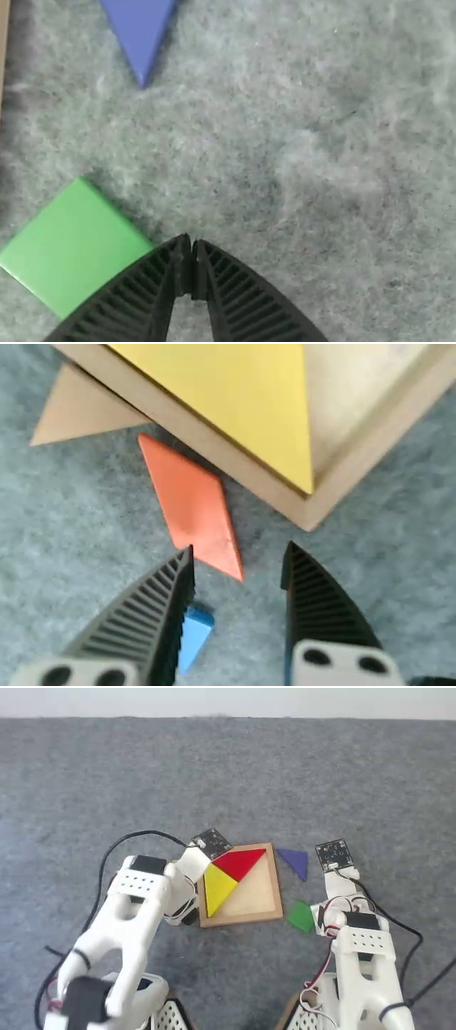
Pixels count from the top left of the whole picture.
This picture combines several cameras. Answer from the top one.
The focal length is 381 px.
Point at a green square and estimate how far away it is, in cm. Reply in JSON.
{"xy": [71, 248], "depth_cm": 11.4}
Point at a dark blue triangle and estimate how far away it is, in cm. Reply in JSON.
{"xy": [139, 15], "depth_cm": 11.6}
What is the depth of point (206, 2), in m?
0.126
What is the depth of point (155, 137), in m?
0.126
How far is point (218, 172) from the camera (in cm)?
12.9
